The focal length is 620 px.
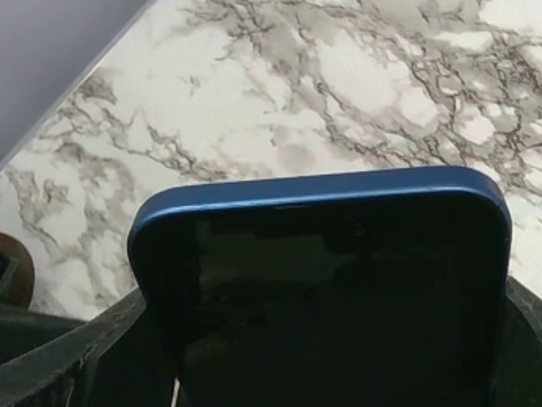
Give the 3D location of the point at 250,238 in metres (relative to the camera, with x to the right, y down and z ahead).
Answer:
(-0.003, 0.006, 0.112)

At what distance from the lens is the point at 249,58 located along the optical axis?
48.5 cm

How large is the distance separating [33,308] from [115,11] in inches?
10.52

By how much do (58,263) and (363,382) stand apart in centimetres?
37.8

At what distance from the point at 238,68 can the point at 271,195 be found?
0.39 metres

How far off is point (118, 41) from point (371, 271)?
46.8 cm

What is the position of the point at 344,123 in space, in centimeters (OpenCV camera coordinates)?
(5.3, -5.7, 43.6)

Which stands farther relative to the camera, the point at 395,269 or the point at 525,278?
the point at 525,278

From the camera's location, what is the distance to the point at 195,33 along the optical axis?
51.1 centimetres

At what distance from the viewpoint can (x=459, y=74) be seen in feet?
1.38

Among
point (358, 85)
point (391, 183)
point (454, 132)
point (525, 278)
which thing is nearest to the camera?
point (391, 183)

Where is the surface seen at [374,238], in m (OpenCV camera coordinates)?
(0.019, 0.006, 0.109)

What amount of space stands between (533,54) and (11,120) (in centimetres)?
42.5

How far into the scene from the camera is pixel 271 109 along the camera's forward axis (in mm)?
461

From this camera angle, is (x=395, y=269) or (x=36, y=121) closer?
(x=395, y=269)

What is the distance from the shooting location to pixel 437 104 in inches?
16.44

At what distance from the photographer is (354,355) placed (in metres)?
0.13

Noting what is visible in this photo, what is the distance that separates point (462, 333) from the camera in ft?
0.40

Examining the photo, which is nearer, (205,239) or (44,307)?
(205,239)

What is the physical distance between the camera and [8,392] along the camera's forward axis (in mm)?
90

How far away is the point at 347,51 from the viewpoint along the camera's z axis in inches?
18.03

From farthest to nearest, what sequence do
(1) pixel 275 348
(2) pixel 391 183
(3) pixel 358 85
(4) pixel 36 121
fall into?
(4) pixel 36 121
(3) pixel 358 85
(1) pixel 275 348
(2) pixel 391 183
